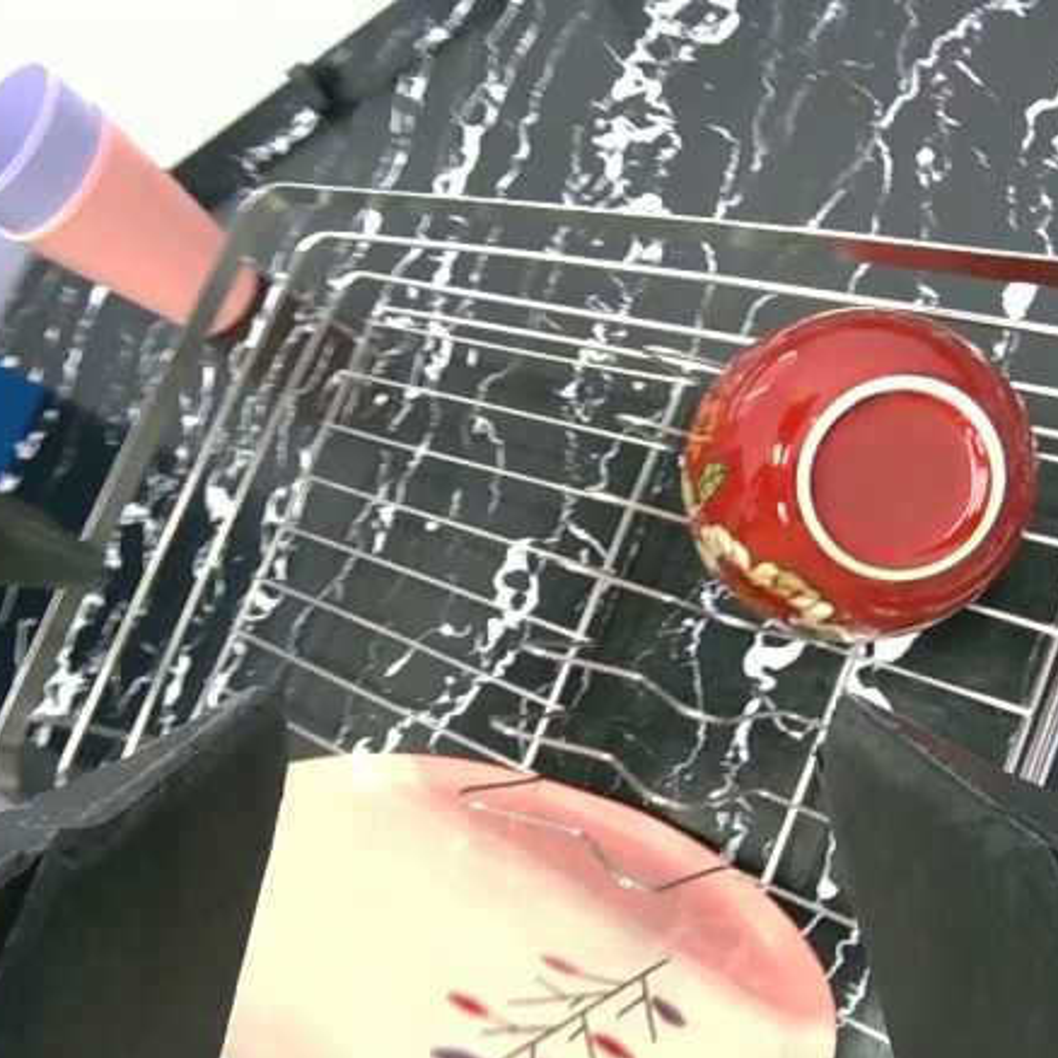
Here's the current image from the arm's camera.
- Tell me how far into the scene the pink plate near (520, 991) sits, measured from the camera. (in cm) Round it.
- 26cm from the camera.
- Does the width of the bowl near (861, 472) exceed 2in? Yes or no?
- Yes.
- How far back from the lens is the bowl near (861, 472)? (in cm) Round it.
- I'd estimate 27cm.
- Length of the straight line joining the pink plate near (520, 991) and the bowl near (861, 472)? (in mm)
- Somewhere around 176mm.
